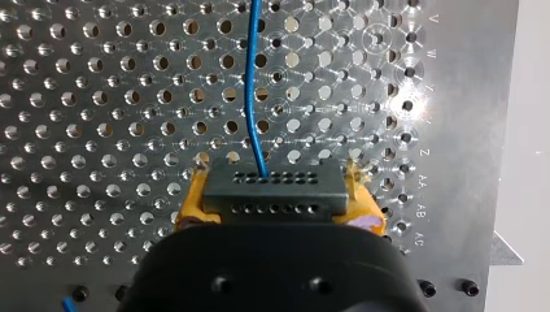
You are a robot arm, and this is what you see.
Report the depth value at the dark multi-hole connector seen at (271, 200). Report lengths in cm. approx. 11.4 centimeters
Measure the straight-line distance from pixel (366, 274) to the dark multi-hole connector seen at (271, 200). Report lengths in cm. approx. 4.5 centimeters
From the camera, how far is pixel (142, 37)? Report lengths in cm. approx. 24.1 centimeters
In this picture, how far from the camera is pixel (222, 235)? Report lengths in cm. approx. 8.5 centimeters
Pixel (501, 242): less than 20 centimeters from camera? no
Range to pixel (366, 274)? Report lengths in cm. approx. 7.5 centimeters
